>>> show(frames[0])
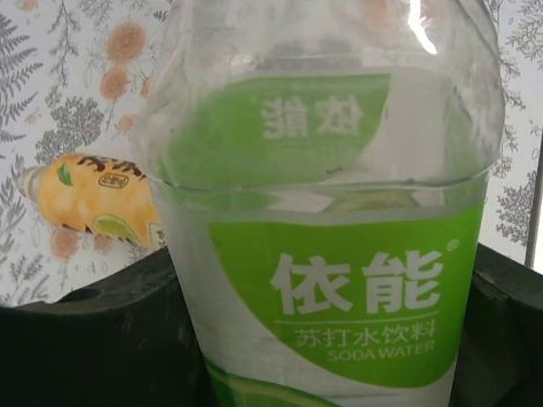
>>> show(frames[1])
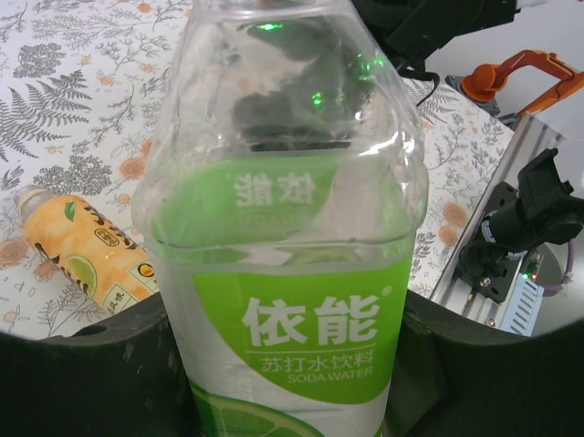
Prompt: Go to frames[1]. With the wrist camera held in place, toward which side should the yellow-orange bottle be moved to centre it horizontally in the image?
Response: right

